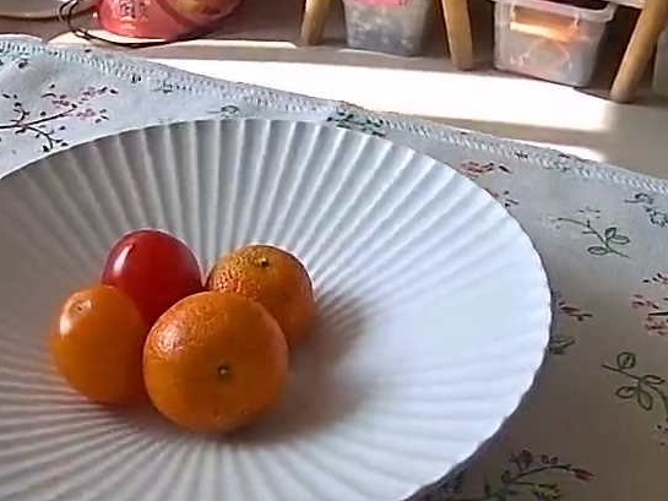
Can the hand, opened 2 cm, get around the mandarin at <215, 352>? nope
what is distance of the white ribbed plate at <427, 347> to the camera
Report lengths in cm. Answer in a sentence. The z-distance from the camera to the white ribbed plate at <427, 347> is 27.3 cm.
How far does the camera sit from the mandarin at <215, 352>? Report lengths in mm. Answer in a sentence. Looking through the camera, the mandarin at <215, 352> is about 249 mm away.
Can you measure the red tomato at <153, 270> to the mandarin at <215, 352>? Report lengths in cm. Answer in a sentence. The distance separating the red tomato at <153, 270> and the mandarin at <215, 352> is roughly 4.8 cm.
